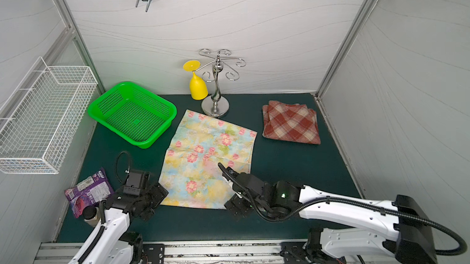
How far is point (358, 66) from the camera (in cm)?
98.0
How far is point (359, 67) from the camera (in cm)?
98.0
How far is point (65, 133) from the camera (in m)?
0.639
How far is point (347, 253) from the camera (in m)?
0.594
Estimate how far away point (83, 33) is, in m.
0.991
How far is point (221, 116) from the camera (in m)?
1.152
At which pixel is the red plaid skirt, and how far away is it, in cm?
(293, 122), 108.9 cm
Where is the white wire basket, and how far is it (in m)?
(32, 131), 0.694 m
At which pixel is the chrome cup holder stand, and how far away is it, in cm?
(217, 105), 116.9 cm
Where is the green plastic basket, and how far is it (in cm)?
(136, 113), 114.7 cm
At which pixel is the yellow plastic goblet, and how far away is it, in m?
(198, 87), 1.038 m
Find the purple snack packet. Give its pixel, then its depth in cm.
(85, 193), 86.1 cm
